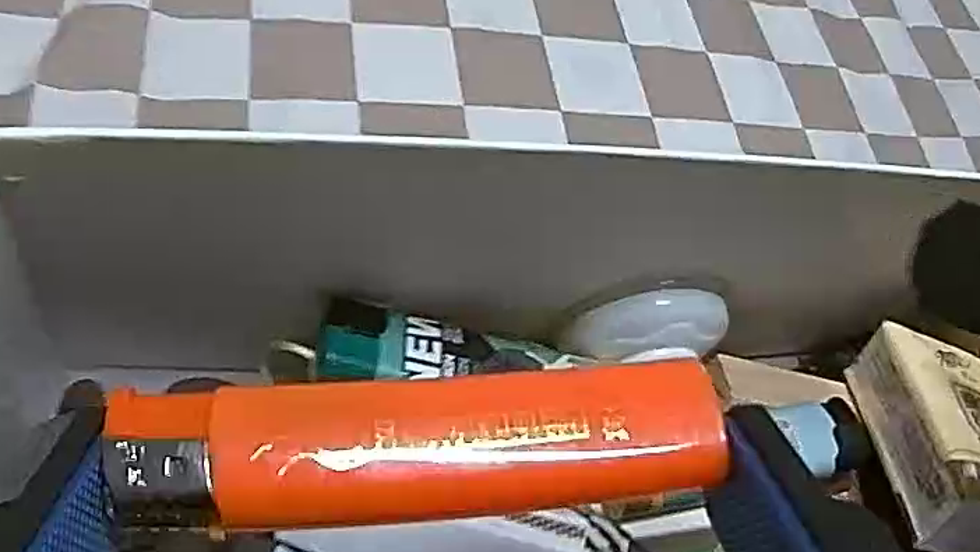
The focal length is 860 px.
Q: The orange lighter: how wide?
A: 0.7 inches
